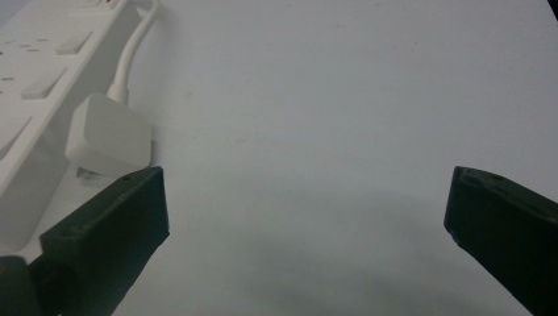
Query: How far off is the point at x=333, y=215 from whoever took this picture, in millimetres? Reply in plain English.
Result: From the lens, the point at x=333, y=215 is about 136 mm away.
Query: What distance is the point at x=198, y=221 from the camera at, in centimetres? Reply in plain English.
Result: Seen from the camera, the point at x=198, y=221 lies at a depth of 13.8 cm.
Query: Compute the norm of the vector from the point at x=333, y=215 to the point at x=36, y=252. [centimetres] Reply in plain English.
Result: Measured in 3D, the distance from the point at x=333, y=215 to the point at x=36, y=252 is 14.0 cm.
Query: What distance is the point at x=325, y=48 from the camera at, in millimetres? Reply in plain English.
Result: Relative to the camera, the point at x=325, y=48 sits at a depth of 219 mm.
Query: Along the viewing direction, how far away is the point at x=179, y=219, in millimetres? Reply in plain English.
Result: The range from the camera to the point at x=179, y=219 is 139 mm.
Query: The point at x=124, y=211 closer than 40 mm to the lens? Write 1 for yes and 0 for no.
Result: 0
